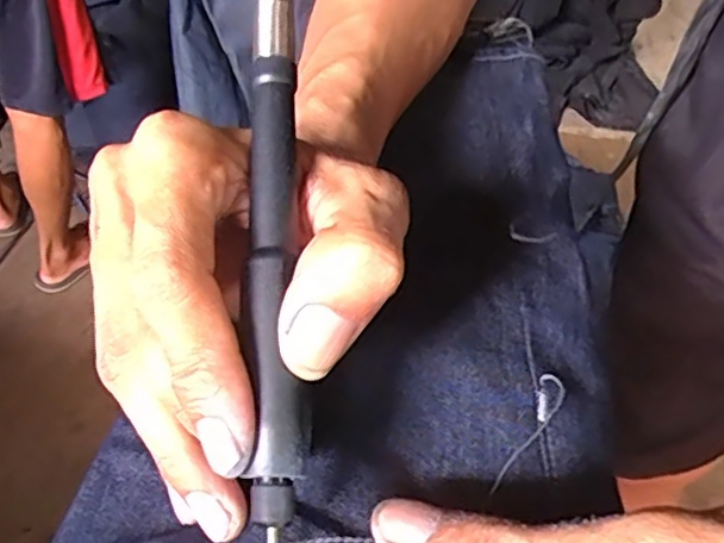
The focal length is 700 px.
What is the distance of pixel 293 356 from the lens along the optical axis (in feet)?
0.566

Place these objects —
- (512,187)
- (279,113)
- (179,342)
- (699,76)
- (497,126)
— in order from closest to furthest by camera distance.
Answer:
(179,342) → (279,113) → (512,187) → (497,126) → (699,76)

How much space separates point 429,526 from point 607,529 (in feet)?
0.142

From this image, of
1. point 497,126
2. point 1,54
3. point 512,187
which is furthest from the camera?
point 1,54

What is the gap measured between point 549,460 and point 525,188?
136 mm

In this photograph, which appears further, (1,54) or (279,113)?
(1,54)

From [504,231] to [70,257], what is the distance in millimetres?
1415

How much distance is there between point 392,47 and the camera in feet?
1.032

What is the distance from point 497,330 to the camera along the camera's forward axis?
0.829ft

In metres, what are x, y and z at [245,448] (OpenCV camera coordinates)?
(-0.028, 0.042, 0.166)

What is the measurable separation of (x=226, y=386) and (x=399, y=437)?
7.2cm

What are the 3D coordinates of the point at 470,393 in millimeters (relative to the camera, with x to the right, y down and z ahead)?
(34, 39, 230)

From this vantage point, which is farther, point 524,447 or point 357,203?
point 524,447

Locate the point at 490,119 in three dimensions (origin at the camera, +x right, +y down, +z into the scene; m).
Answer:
(0.062, -0.075, 0.356)

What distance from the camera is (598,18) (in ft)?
6.558

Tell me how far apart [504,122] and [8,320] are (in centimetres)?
139.2

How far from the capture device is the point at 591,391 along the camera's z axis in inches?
9.48

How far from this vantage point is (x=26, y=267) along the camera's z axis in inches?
62.50

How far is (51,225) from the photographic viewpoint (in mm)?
1422

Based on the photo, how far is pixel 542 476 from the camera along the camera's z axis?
208 millimetres

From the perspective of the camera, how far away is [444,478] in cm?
20.9

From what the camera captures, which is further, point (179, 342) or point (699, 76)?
point (699, 76)

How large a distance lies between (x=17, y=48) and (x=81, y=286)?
61.2 cm
